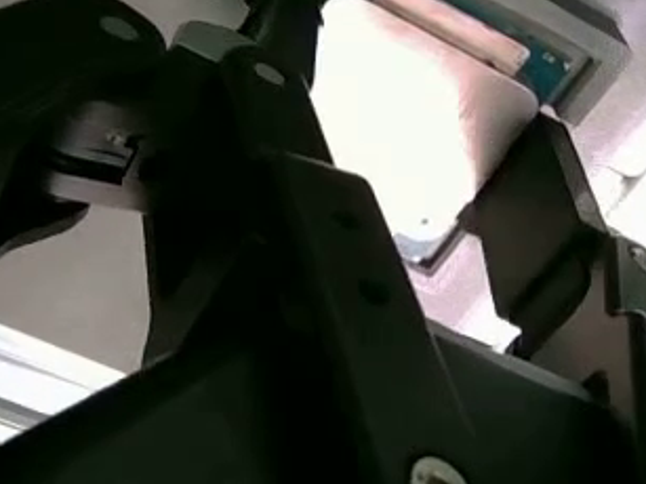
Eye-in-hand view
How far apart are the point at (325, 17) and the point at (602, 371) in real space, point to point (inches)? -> Looks like 2.8 in.
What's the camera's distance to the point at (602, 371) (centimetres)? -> It's 10.2 cm away.
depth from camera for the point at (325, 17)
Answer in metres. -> It's 0.137 m away.
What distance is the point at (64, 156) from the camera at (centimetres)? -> Estimated at 10.3 cm.
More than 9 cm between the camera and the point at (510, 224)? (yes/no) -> Yes.
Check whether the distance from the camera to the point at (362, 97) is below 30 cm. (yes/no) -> Yes.
